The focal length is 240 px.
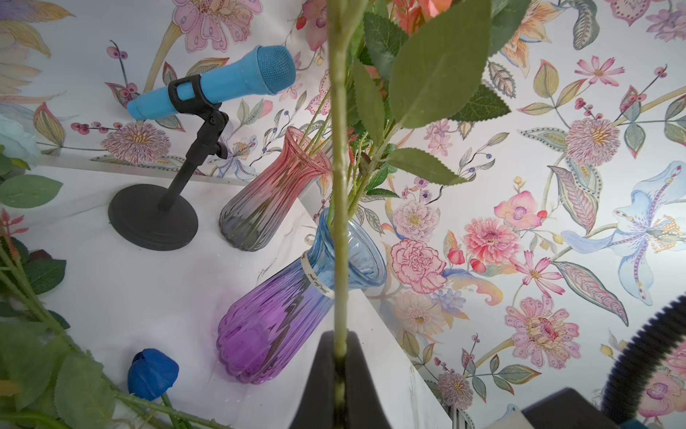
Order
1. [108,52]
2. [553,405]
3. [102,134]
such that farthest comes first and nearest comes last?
1. [102,134]
2. [108,52]
3. [553,405]

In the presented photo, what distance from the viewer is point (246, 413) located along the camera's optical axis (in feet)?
0.967

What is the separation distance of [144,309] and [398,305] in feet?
1.989

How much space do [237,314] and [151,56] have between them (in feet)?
1.115

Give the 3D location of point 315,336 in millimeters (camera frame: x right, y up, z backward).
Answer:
(-51, -209, -454)

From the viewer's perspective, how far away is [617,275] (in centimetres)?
52.9

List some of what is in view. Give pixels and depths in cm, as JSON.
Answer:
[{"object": "blue-purple vase", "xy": [281, 317], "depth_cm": 28.3}, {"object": "blue microphone", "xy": [222, 81], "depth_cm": 28.2}]

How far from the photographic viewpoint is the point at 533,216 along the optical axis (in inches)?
23.06

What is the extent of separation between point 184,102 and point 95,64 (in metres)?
0.118

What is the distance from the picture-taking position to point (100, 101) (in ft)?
1.058

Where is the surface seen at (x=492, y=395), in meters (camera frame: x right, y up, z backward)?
(0.376, -0.426, -0.631)

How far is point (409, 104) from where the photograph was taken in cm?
14.5

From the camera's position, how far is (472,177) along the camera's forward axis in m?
0.638

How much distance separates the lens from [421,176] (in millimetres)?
179

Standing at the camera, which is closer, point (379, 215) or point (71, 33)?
point (71, 33)

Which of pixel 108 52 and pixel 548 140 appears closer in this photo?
pixel 108 52

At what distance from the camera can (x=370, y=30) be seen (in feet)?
0.479

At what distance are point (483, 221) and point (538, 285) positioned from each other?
0.179 metres
